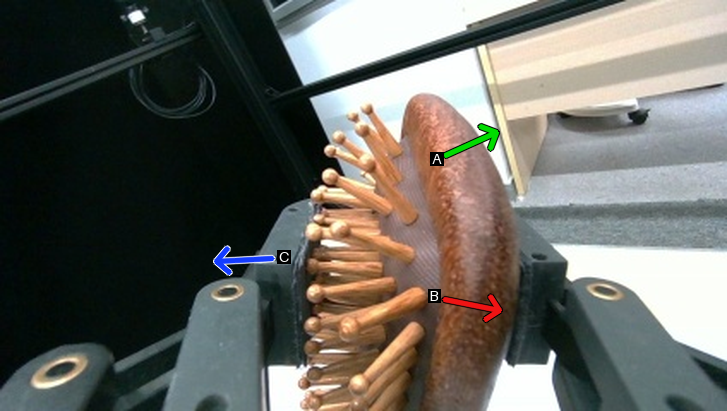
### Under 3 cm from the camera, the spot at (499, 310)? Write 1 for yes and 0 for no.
0

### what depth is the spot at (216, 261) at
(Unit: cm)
139.9

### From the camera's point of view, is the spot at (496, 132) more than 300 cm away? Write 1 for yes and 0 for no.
0

